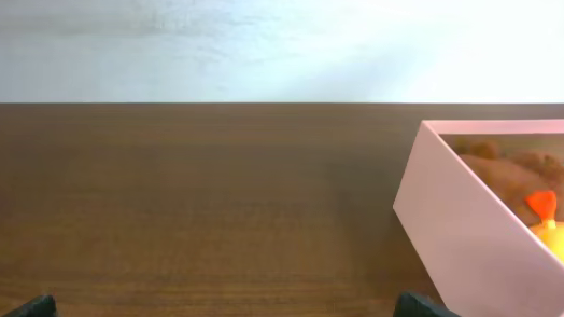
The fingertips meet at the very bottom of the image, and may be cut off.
the brown plush toy near <524, 173> along-axis offset from the fingertips (centimetres) = 19
the brown plush toy near <524, 173> left/right of gripper = right
